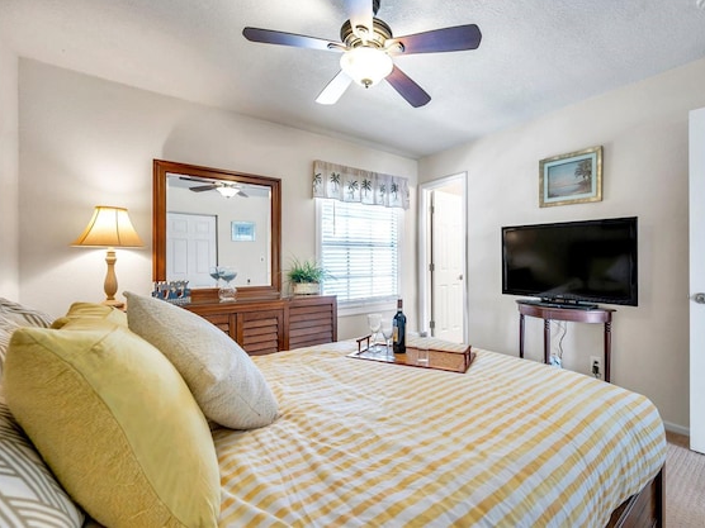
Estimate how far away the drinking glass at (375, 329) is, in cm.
203.3
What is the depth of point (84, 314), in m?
1.14
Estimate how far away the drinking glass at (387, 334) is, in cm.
198.6
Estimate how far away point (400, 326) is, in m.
1.88
